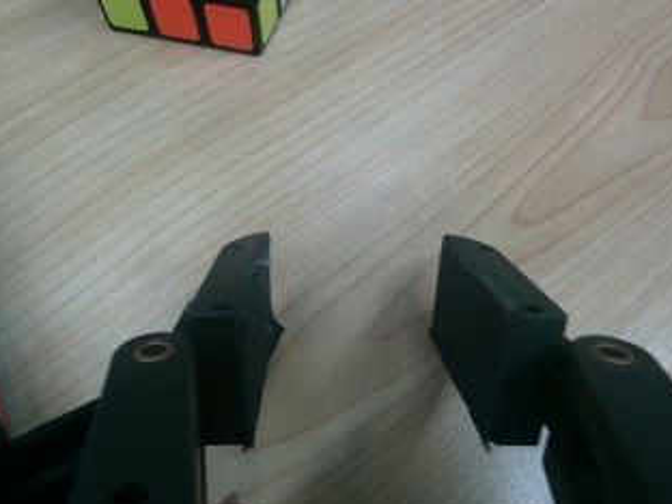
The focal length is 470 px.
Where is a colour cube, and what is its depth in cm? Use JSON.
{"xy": [222, 24], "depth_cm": 14.5}
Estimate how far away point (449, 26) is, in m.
0.158
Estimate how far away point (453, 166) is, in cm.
13.1
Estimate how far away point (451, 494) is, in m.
0.093
